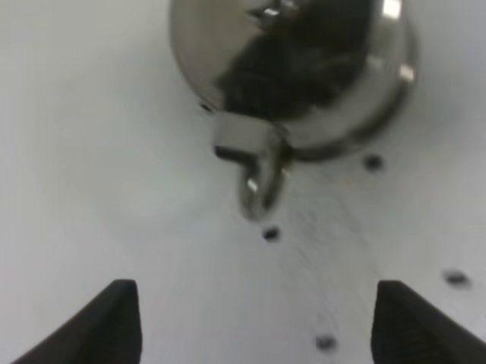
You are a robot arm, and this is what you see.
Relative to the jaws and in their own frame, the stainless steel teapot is 1.6 cm right, 4.8 cm up and 5.8 cm forward.
